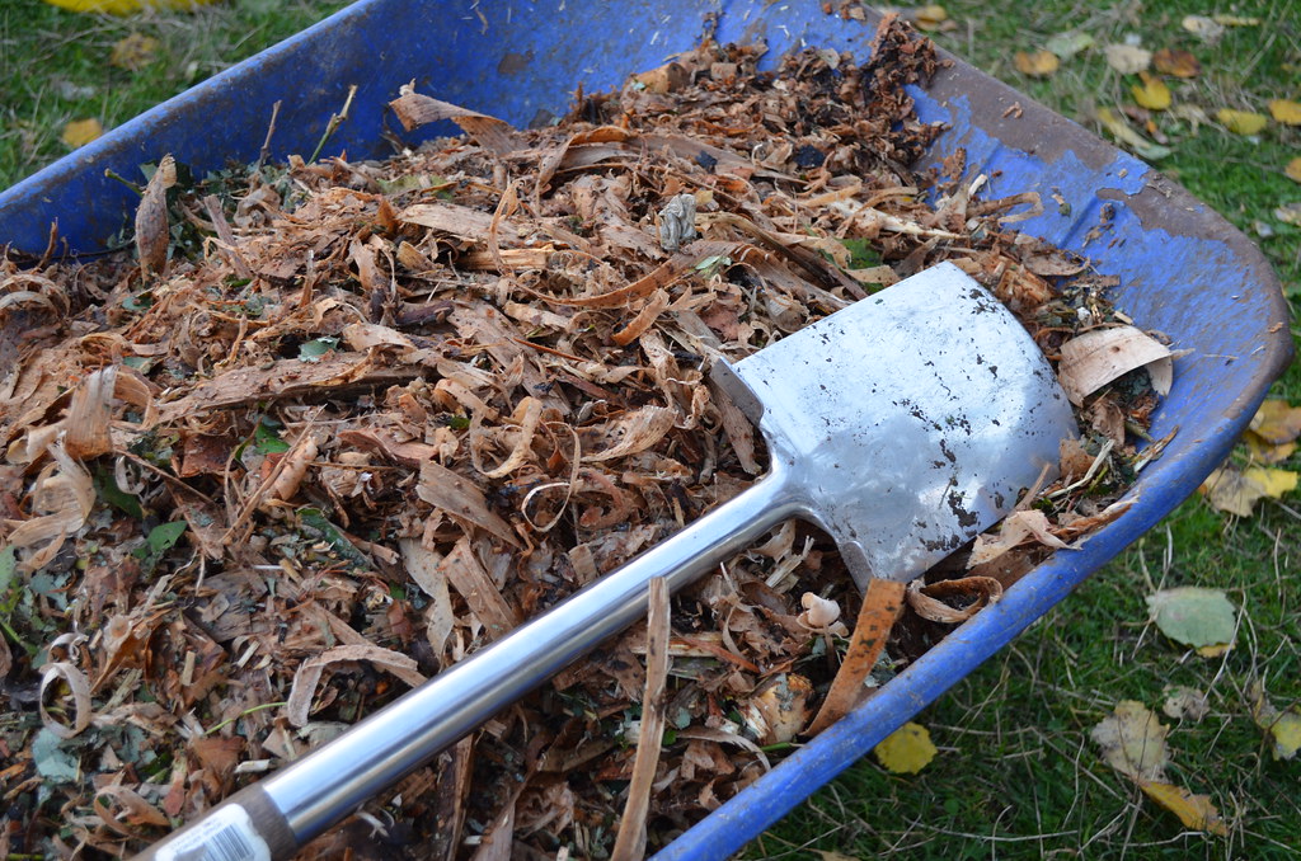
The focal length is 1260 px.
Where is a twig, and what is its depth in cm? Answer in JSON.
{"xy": [333, 122], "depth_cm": 94.3}
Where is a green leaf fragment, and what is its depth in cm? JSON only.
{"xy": [1194, 616], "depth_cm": 91.3}
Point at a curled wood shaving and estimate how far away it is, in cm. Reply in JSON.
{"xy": [342, 655], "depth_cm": 64.1}
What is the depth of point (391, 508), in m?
0.685
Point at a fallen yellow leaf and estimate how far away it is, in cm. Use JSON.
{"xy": [1187, 807], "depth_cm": 82.8}
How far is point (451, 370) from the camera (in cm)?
71.1
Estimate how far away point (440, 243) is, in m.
0.789
